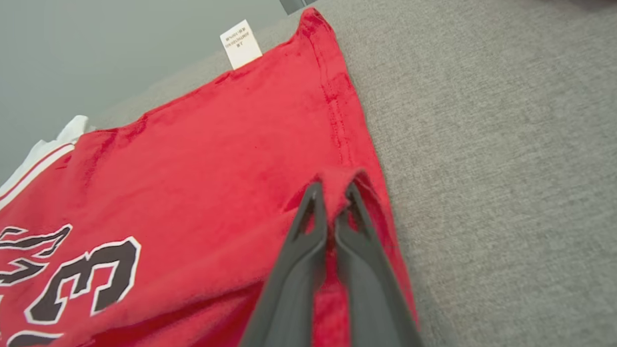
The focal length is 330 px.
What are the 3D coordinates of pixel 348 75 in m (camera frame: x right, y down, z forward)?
(0.024, -0.058, 0.193)

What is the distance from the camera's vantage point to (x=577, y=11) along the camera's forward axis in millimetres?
158

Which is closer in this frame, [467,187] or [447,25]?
[467,187]

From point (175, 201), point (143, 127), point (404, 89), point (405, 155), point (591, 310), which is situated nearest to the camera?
point (591, 310)

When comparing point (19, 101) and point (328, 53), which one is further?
point (19, 101)

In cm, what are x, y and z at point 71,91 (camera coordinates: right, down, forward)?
(-52.9, -18.4, 72.9)

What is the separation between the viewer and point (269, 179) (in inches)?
6.85

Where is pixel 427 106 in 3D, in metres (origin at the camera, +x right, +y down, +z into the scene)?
(0.060, -0.034, 0.162)

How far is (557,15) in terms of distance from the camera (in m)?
0.162

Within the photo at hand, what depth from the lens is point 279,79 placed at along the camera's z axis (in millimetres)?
233

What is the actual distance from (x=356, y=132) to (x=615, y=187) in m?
0.103

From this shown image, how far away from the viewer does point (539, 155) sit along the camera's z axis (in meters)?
0.124

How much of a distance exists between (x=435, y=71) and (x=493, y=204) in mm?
85

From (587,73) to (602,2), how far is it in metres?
0.056

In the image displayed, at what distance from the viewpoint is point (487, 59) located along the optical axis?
164 mm

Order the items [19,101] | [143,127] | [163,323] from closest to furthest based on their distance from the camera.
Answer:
[163,323] → [143,127] → [19,101]

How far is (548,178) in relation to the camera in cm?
11.8

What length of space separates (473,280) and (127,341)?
0.439 feet

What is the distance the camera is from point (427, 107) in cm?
16.2

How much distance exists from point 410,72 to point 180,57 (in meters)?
0.625

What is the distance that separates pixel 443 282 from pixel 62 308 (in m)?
0.204

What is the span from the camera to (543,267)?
0.340 feet

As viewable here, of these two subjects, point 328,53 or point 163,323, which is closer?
point 163,323
